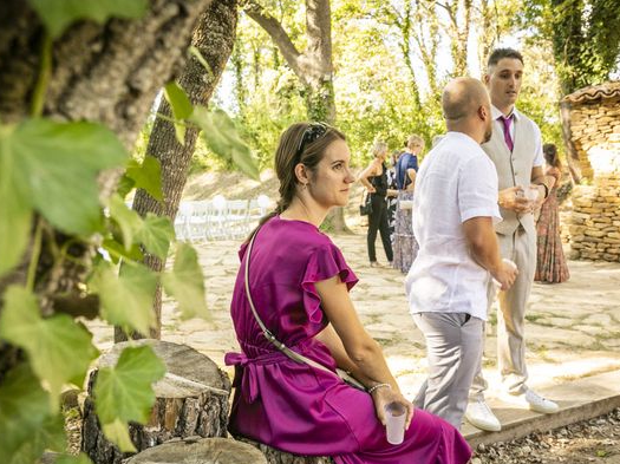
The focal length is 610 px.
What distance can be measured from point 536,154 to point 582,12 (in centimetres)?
1094

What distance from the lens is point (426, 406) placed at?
2865 millimetres

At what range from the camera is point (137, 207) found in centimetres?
388

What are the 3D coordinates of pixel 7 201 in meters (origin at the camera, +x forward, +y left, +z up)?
(0.47, 0.23, 0.02)

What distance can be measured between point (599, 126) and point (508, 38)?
16753 mm

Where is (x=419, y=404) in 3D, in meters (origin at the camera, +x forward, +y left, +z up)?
(3.15, -0.57, -0.90)

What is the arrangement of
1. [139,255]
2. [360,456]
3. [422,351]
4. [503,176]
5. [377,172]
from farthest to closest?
[377,172]
[422,351]
[503,176]
[360,456]
[139,255]

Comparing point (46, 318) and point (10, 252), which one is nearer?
point (10, 252)

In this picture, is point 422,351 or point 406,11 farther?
point 406,11

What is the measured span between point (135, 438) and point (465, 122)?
1.95 m

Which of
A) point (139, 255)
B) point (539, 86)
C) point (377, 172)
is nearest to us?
point (139, 255)

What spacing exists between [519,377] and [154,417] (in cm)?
251

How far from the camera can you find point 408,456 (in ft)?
7.20

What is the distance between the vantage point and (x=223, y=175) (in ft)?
88.2

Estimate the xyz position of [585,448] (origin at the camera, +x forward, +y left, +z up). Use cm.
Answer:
(362, -164, -129)

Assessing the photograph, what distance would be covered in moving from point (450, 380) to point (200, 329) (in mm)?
3772

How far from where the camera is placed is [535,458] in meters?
3.48

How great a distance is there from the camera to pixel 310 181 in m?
2.44

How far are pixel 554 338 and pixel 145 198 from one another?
3.95 meters

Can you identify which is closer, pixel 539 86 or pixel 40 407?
pixel 40 407

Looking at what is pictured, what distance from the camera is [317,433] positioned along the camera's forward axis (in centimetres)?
207

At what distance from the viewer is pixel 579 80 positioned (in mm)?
12908

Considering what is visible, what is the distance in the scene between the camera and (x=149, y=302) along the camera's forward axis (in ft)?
2.33
